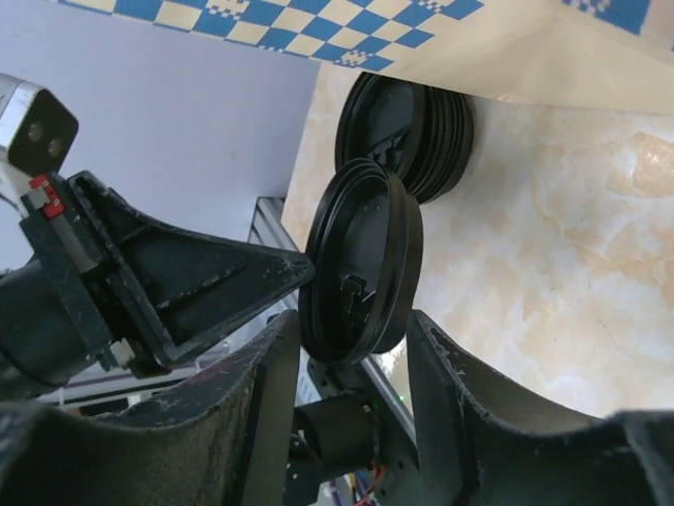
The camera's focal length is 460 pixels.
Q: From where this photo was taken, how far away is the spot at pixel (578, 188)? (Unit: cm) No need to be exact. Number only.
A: 23
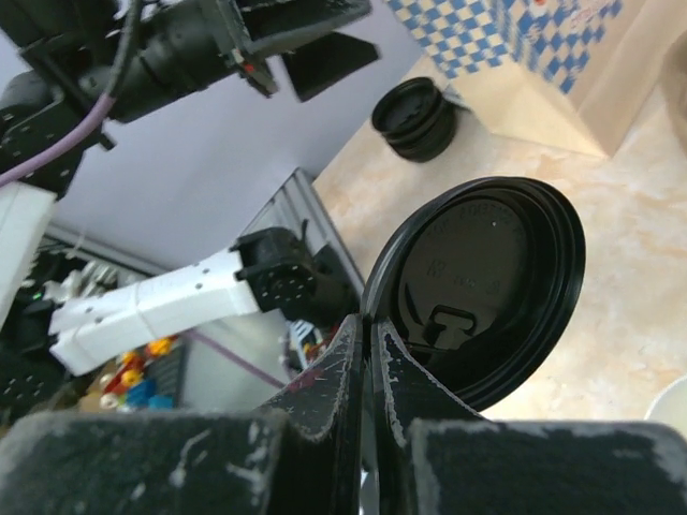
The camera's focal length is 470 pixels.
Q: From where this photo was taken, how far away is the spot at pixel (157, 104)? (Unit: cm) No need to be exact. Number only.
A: 35
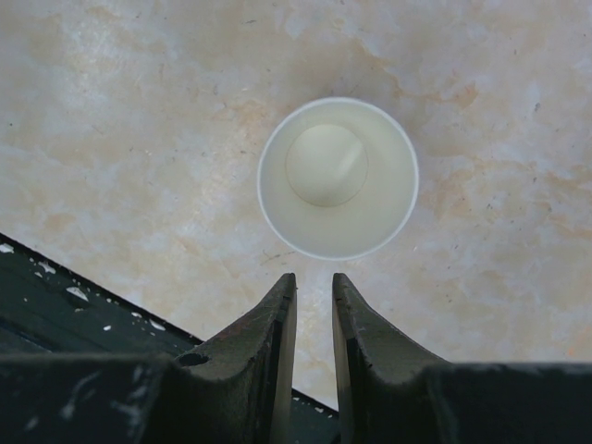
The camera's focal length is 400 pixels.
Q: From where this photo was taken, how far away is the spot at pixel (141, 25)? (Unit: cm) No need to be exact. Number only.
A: 28
